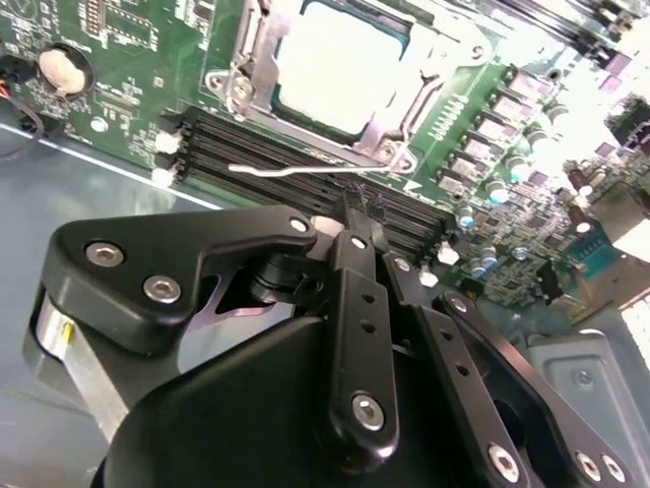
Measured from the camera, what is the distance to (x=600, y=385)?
17.1cm

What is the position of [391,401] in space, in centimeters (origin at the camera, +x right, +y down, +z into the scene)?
(1.1, 2.6, 6.6)

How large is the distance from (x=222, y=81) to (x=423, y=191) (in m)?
0.107

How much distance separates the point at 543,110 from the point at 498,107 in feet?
0.072

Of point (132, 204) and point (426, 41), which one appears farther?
point (132, 204)

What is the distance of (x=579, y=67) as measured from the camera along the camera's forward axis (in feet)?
0.503

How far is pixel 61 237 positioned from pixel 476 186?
0.575 ft

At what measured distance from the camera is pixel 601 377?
0.570 ft

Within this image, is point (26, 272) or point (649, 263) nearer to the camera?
point (26, 272)

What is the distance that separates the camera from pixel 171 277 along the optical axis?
0.246 ft

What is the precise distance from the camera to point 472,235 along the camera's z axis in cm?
21.5

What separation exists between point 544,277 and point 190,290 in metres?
0.205

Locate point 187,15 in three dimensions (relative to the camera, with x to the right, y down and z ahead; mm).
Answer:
(-55, -91, 160)

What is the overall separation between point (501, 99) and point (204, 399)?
0.155m

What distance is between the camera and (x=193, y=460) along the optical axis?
5.2 cm

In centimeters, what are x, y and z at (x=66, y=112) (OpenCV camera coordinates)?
(-12.8, -6.5, 19.9)

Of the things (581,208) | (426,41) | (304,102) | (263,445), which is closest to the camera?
(263,445)

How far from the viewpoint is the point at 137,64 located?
0.177 m

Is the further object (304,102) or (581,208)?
(581,208)

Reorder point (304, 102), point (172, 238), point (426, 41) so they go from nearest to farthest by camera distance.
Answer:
point (172, 238), point (426, 41), point (304, 102)

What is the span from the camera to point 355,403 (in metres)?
0.063

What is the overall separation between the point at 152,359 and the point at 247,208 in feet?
0.159

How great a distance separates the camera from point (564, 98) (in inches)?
6.36
